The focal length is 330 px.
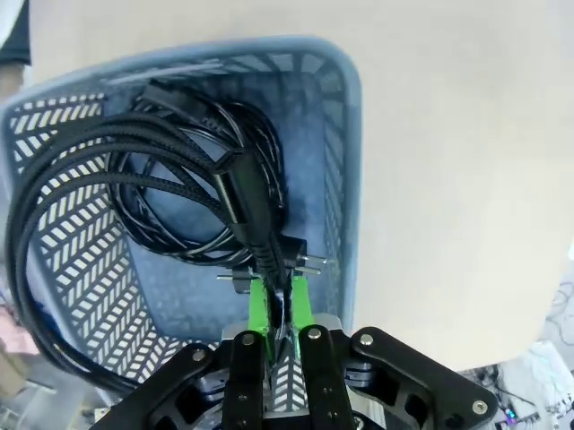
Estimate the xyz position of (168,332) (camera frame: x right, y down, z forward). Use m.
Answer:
(-0.148, 0.138, 0.363)

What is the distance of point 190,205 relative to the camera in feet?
0.957

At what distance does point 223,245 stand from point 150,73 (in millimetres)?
172

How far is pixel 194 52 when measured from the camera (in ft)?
0.412

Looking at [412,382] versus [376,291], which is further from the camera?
[376,291]

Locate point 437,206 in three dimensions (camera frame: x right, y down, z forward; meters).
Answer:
(0.137, -0.012, 0.280)

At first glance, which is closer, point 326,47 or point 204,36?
point 326,47

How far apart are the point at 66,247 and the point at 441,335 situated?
40.2 cm

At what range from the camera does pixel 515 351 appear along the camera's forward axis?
1.176 feet

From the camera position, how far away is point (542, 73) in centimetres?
21.6

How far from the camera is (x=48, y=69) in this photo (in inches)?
9.53

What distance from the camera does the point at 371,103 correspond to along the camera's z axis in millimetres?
248

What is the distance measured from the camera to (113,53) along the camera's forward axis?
0.238 meters

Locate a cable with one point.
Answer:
[152,193]

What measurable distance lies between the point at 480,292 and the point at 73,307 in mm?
406

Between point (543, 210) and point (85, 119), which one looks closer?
point (85, 119)

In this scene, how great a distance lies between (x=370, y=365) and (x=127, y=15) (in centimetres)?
31.1

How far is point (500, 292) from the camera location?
1.037ft
